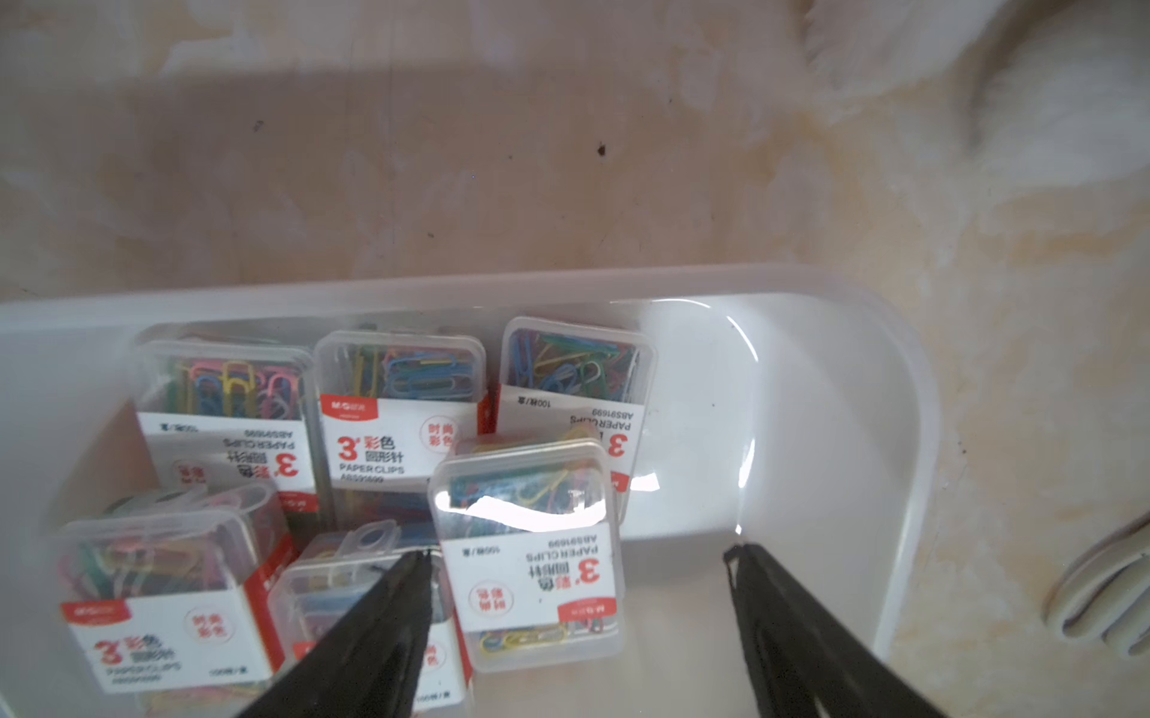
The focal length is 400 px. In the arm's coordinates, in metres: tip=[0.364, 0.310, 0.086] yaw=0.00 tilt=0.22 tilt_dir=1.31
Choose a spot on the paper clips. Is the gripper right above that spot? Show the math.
Paper clips: pixel (398, 404)
Spot straight below the gripper: (577, 516)
Gap right in the picture ≈ -0.056 m
Gap up in the picture ≈ 0.026 m
Picture right, in the arm's axes = (cos(yaw), sin(yaw)) = (cos(0.00), sin(0.00)) = (1.000, 0.000)
Picture up, in the arm's axes = (-sin(yaw), cos(yaw)) = (0.000, 1.000)
Move = gap right · picture right + gap up · picture up = -0.056 · (1.000, 0.000) + 0.026 · (0.000, 1.000) = (-0.056, 0.026) m
New position = tip + move = (0.364, 0.310) + (-0.056, 0.026) = (0.308, 0.336) m
Distance to move = √((-0.056)² + 0.026²) = 0.062 m
Lined up (within 0.02 m)? 0.062 ≥ 0.02, so no
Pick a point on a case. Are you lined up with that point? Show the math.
Case: pixel (528, 496)
Spot straight below the gripper: (577, 516)
Gap right in the picture ≈ -0.014 m
Gap up in the picture ≈ 0.005 m
Picture right, in the arm's axes = (cos(yaw), sin(yaw)) = (cos(0.00), sin(0.00)) = (1.000, 0.000)
Picture up, in the arm's axes = (-sin(yaw), cos(yaw)) = (0.000, 1.000)
Move = gap right · picture right + gap up · picture up = -0.014 · (1.000, 0.000) + 0.005 · (0.000, 1.000) = (-0.014, 0.005) m
New position = tip + move = (0.364, 0.310) + (-0.014, 0.005) = (0.350, 0.315) m
Distance to move = √((-0.014)² + 0.005²) = 0.015 m
Lined up (within 0.02 m)? 0.015 < 0.02, so yes
